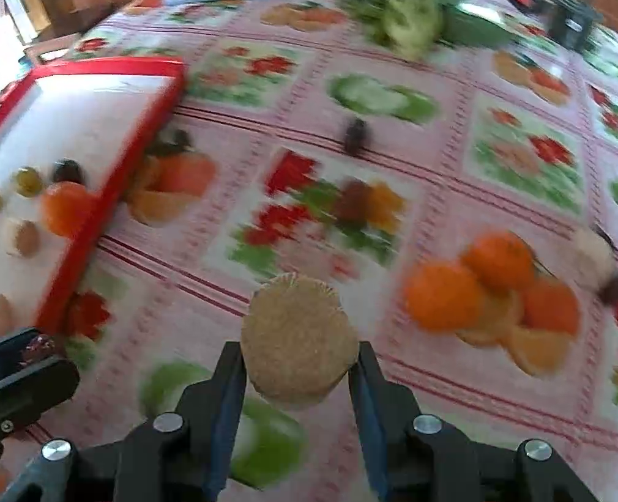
Question: How far back from the lens is the table near (514,150)?
[A] 12.9cm
[B] 44.6cm
[C] 6.9cm
[D] 24.0cm
Answer: D

Question: Looking at this photo, is the pale chunk near (593,251) or the round beige fruit slice near (298,337) farther from where the picture was taken?
[A] the round beige fruit slice
[B] the pale chunk
Answer: B

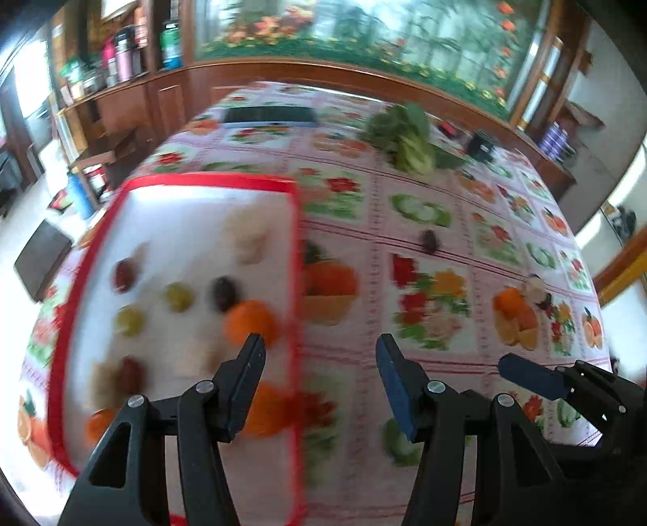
Question: How far back from the lens is the tablecloth near (404,226)?
[A] 51.2cm
[B] 26.2cm
Answer: B

Question: Looking at this photo, is point (381,431) or point (447,170) farther from where the picture was taken?
[A] point (447,170)
[B] point (381,431)
Answer: A

